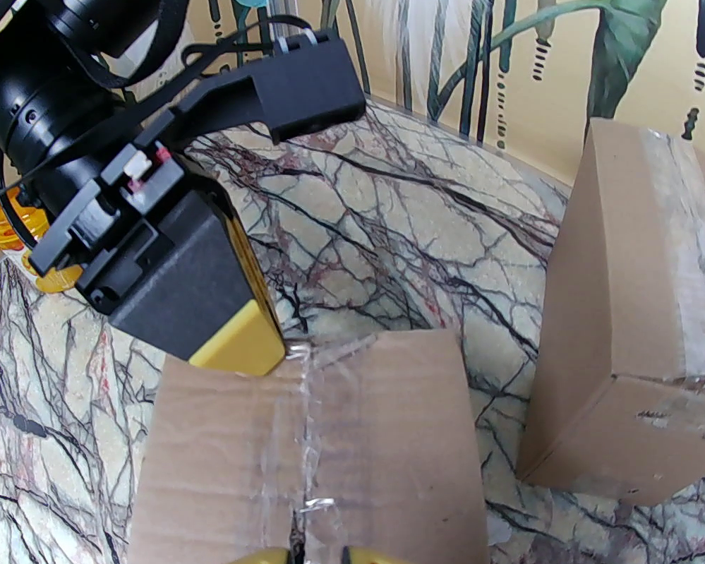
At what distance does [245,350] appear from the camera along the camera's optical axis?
0.177 meters

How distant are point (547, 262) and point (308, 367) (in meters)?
0.329

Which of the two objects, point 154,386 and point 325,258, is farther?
point 325,258

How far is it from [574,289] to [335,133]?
0.406 meters

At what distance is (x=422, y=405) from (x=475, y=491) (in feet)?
0.134

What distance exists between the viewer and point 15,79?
0.142m

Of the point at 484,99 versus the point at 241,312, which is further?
the point at 484,99

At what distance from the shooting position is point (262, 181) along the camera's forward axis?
0.541m

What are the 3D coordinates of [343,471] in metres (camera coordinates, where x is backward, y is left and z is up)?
(-0.162, 0.003, -0.068)

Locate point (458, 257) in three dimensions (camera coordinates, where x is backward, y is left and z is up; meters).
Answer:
(-0.453, -0.103, 0.024)

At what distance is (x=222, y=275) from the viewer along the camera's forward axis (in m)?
0.163

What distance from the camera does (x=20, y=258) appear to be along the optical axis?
38.8 centimetres

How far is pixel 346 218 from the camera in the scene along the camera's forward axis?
1.619ft

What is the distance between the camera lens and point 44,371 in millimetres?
380

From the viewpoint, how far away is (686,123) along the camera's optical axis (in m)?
0.373

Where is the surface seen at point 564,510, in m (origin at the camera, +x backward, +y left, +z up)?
(-0.292, -0.160, -0.167)

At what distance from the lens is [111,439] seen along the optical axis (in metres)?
0.339

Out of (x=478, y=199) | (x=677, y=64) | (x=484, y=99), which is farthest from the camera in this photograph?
(x=484, y=99)

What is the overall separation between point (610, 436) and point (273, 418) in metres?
0.183

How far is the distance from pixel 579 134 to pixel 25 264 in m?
0.629

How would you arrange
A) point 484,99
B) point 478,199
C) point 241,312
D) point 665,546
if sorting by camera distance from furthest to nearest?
point 484,99 → point 478,199 → point 665,546 → point 241,312

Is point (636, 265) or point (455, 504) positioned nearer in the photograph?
point (455, 504)

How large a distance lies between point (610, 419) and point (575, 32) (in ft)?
1.336
